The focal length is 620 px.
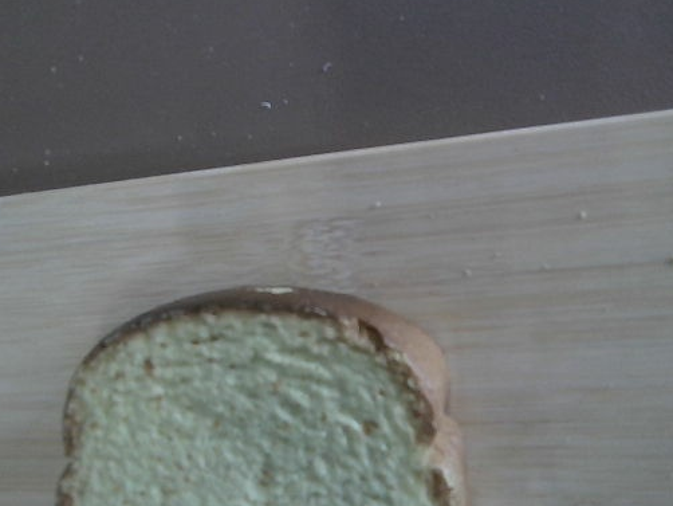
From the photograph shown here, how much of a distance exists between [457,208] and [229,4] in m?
0.09

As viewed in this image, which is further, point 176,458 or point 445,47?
point 445,47

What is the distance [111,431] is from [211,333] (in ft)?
0.11

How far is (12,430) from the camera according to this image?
0.20 m

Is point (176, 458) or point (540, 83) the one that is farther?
point (540, 83)

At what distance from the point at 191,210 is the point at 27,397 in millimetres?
82

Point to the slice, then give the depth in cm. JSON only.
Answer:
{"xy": [246, 454], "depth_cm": 13.7}

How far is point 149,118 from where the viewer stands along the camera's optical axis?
0.646ft

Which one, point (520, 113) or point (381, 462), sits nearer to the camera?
point (381, 462)

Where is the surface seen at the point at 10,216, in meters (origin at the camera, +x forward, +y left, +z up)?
(0.195, 0.100, 0.011)

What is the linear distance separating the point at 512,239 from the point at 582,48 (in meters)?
0.06

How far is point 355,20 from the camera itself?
17.7 centimetres

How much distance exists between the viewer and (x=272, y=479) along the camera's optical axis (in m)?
0.14

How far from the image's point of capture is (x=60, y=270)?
0.629 ft

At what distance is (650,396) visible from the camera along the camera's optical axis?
150mm

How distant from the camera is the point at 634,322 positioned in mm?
150

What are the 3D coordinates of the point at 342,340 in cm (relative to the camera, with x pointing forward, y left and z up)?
(13.2, -0.1, -1.9)

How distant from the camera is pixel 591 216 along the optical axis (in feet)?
0.49
